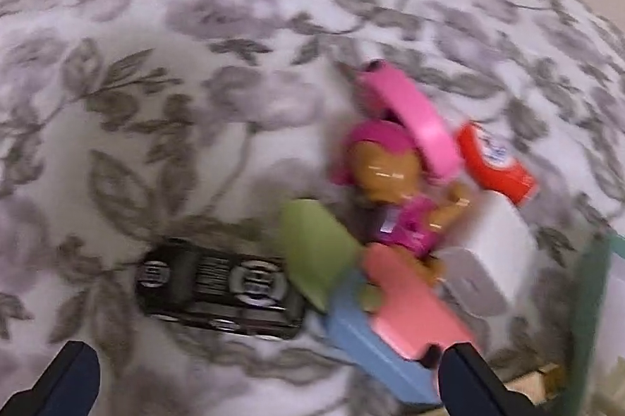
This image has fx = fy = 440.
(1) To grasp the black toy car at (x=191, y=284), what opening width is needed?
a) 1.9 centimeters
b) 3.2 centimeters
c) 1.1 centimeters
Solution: b)
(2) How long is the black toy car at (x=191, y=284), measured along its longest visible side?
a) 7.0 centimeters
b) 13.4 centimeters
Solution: a)
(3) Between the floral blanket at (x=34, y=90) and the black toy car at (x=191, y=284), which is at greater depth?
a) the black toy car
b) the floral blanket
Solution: b)
